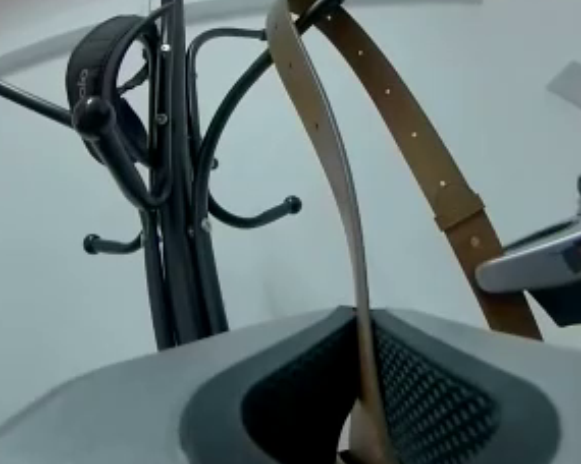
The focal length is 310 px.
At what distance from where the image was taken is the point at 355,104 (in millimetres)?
742

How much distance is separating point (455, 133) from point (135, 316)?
0.86 metres

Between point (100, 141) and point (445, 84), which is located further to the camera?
point (445, 84)

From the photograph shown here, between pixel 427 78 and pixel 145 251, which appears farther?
pixel 427 78

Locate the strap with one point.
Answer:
(365,438)

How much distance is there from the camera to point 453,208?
0.708ft

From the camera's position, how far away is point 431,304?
1.965ft

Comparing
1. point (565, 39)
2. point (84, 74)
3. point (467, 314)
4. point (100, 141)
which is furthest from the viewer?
point (565, 39)

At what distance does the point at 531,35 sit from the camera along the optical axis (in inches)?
30.72

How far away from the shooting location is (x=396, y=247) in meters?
0.64

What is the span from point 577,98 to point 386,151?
2.485ft

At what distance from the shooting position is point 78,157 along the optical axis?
28.68 inches

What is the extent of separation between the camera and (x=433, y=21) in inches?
32.92

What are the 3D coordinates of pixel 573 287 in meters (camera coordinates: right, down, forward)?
(0.204, 0.054, 0.173)

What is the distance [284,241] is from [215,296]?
1.313 ft

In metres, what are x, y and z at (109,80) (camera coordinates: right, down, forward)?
(-0.159, -0.118, 0.231)

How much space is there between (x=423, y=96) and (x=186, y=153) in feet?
2.38

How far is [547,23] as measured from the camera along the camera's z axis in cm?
73.4
